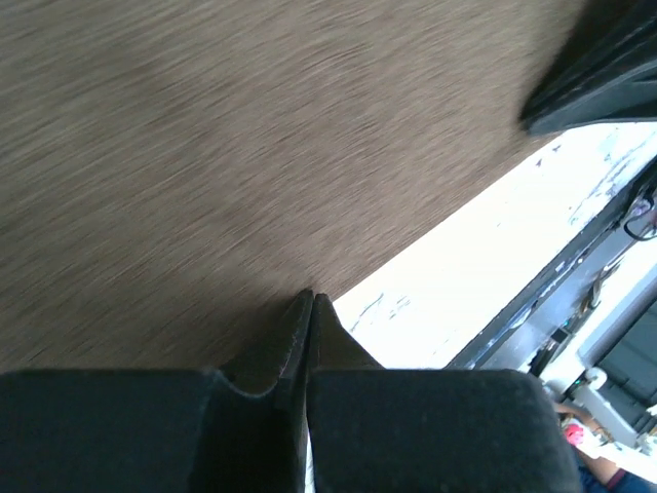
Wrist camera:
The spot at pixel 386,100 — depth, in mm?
115 mm
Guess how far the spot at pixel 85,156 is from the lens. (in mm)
73 mm
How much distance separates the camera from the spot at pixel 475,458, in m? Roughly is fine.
0.03 m
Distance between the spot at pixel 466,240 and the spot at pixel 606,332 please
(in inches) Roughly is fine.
50 in
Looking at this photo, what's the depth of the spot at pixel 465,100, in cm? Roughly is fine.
14 cm
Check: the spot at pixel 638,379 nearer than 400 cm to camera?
Yes
